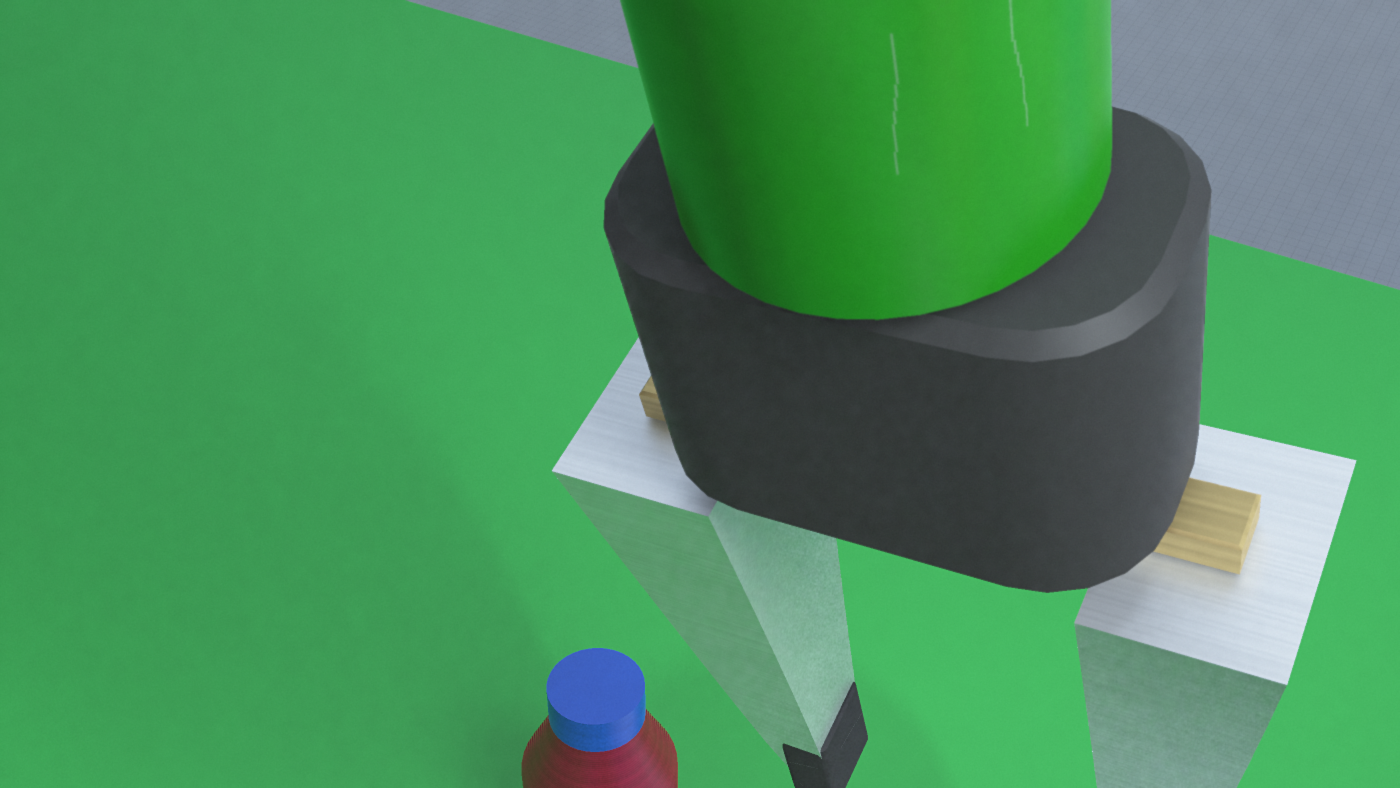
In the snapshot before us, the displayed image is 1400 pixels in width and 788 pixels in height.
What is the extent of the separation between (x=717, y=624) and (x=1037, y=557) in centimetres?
8.0

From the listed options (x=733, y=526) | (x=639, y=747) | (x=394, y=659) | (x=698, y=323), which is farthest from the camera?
(x=394, y=659)

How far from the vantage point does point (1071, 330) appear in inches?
6.67

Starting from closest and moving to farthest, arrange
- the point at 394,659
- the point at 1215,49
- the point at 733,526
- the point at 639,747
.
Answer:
the point at 733,526 → the point at 639,747 → the point at 394,659 → the point at 1215,49

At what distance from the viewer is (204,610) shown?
69.1 centimetres

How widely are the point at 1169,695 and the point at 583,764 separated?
1.025 ft

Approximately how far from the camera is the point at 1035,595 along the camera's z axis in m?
0.701

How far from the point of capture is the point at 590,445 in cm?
24.3

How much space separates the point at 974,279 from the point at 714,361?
39 mm

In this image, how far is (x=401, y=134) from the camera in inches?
38.74

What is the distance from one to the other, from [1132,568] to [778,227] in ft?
0.252

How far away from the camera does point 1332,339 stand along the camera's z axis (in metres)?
0.838

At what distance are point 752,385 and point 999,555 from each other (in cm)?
3.6

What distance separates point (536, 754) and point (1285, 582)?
345 mm

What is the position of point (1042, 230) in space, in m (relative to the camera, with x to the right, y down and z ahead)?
(0.035, -0.017, 0.168)

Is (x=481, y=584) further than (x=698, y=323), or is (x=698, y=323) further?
(x=481, y=584)

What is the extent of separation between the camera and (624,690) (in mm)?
499

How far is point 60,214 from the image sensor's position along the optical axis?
916 mm

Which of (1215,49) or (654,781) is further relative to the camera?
(1215,49)

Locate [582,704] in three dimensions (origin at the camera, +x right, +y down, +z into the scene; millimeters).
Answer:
(-35, 93, 495)

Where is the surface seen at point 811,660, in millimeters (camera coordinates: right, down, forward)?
(19, 46, 282)

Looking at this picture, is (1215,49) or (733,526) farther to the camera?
(1215,49)

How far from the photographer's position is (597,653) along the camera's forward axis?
51.0 centimetres
